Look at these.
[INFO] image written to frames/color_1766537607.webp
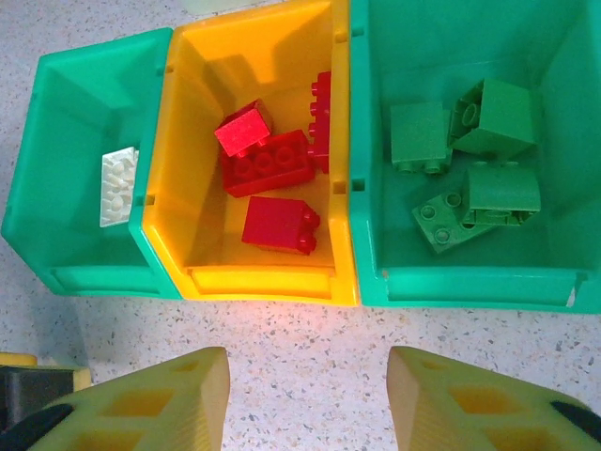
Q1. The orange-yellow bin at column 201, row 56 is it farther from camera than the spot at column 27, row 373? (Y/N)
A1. Y

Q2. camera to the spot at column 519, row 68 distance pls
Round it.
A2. Estimated at 0.24 m.

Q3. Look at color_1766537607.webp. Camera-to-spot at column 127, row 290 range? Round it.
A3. It's about 0.26 m away.

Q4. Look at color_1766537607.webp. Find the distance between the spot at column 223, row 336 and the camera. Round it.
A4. Estimated at 0.27 m.

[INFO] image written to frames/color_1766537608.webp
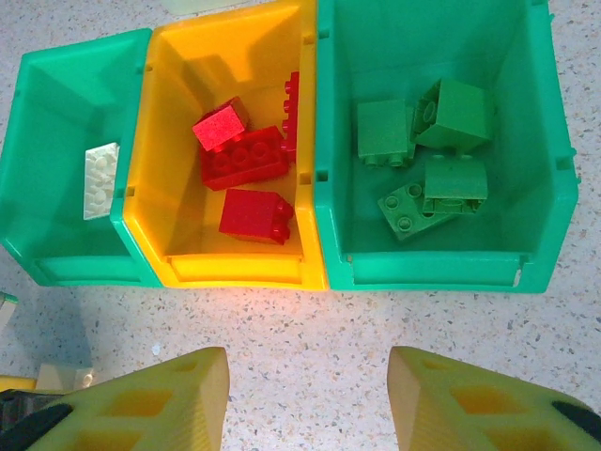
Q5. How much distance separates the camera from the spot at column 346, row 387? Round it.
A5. It's roughly 0.24 m from the lens.

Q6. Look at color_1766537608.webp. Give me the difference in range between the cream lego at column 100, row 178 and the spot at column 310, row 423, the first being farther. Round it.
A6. 0.06 m.

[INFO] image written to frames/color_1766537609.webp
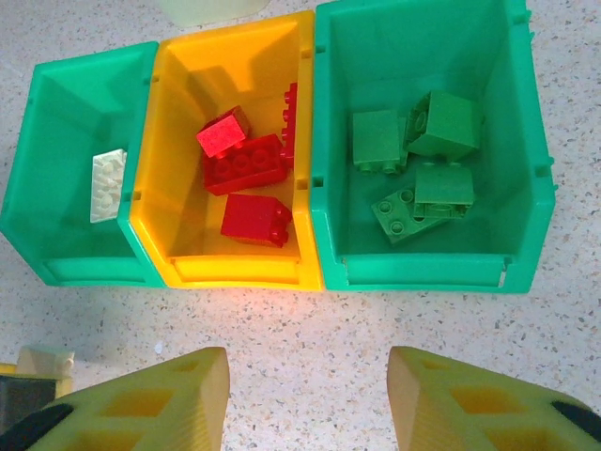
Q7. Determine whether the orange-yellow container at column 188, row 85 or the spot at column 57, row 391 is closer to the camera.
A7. the spot at column 57, row 391

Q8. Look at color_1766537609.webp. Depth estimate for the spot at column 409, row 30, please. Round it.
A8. Maybe 0.24 m.

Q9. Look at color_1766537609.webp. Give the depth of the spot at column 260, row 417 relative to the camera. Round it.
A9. Roughly 0.26 m.

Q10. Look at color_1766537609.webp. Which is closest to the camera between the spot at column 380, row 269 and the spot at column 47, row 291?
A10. The spot at column 380, row 269 is in front.

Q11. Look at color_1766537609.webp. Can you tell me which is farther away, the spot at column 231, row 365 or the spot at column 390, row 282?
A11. That's the spot at column 231, row 365.

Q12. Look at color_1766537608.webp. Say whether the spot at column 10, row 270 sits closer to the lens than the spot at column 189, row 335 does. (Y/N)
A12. N

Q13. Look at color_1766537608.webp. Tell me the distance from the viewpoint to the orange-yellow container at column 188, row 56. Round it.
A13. About 0.27 m from the camera.

